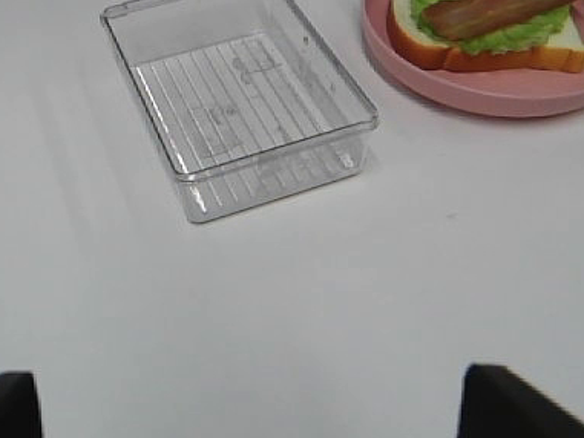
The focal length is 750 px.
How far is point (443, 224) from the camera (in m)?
0.467
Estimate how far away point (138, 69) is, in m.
0.582
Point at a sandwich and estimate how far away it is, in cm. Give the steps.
Pixel: (494, 14)
Opposite edges: (388, 12), (570, 15)
Apparent size = sqrt((570 - 388)^2 + (15 - 12)^2) = 182 px
Physical size: about 13.0 cm
Depth = focal length * physical size / apparent size = 750 * 13.0 / 182 = 53.6 cm
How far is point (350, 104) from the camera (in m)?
0.495
